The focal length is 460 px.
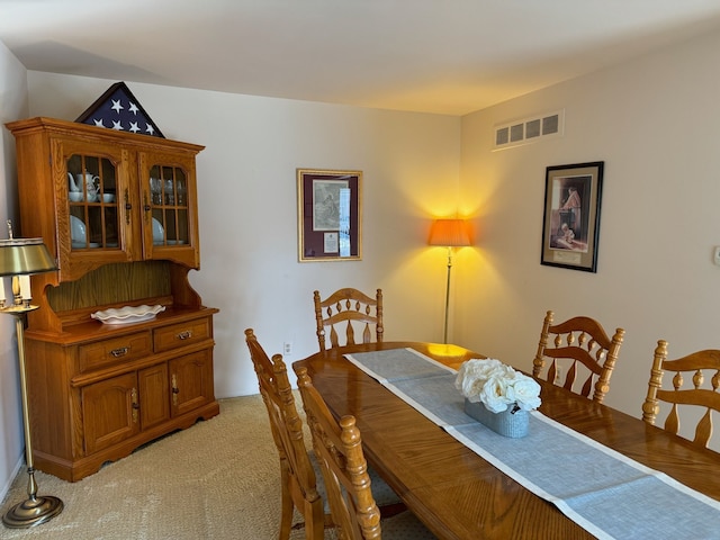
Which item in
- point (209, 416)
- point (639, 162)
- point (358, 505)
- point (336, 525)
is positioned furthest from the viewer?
point (209, 416)

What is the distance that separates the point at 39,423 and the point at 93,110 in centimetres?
179

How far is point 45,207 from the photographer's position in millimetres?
2375

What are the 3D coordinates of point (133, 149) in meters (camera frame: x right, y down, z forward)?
(-1.33, -0.71, 2.70)

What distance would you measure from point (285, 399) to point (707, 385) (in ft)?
7.55

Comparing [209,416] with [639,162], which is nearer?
[639,162]

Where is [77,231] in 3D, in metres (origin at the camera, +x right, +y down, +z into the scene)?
(-1.54, -0.21, 2.50)

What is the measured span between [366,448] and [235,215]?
257 cm

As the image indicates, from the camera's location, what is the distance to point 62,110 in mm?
2990

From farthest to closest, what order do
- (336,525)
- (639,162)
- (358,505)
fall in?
(639,162), (336,525), (358,505)

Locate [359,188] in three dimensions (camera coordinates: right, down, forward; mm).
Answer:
(-5, -700, 3938)

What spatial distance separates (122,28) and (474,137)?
2.89m

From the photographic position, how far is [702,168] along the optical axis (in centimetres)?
240

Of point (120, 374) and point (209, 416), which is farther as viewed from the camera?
point (209, 416)

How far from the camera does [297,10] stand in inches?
82.2

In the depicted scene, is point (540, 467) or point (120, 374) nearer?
point (540, 467)

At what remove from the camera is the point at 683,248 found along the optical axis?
251cm

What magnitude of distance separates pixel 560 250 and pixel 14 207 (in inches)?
137

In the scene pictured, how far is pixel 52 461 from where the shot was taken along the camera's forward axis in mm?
2521

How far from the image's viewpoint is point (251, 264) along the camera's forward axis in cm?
364

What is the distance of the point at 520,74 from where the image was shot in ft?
10.0

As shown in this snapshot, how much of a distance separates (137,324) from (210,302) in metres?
0.83

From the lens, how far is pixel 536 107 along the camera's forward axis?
3.43m
